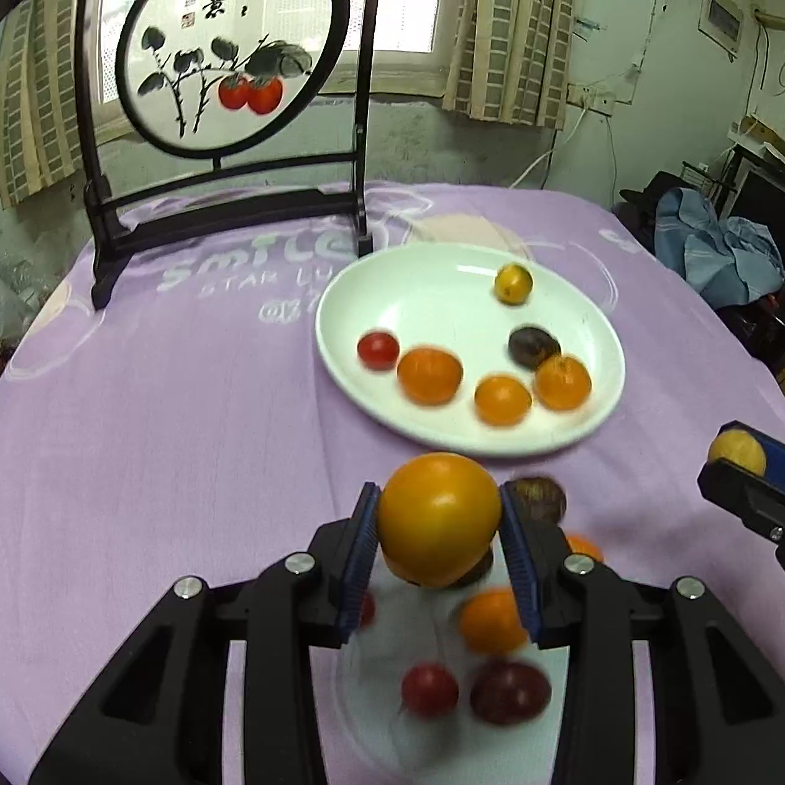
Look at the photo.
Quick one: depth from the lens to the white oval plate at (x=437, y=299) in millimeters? 354
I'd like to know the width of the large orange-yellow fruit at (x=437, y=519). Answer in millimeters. 35
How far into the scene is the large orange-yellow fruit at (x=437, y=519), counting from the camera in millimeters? 97
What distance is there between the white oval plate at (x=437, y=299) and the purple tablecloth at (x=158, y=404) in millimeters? 264
